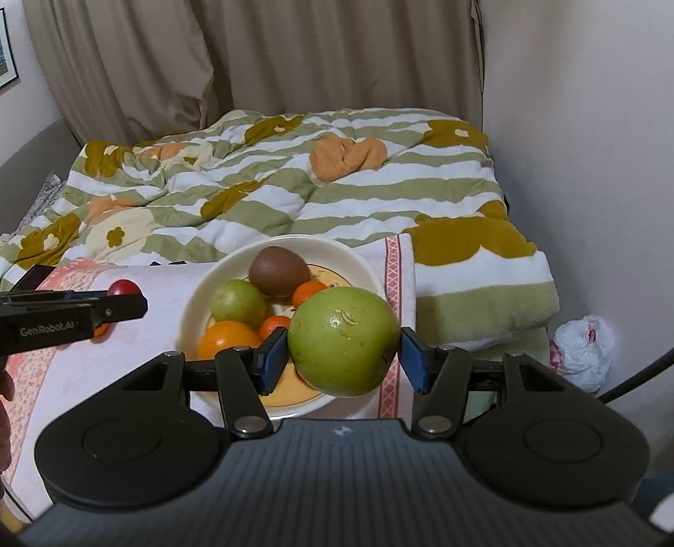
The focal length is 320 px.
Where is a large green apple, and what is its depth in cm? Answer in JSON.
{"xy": [345, 333], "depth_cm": 12.0}
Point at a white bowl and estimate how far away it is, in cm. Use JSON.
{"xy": [333, 255], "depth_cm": 32.5}
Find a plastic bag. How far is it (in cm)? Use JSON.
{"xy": [581, 346], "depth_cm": 46.4}
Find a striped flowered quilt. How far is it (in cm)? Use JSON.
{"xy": [352, 177], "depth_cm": 81.5}
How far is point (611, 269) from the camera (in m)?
0.444
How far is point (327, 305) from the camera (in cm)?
12.8
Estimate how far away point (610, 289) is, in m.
0.446
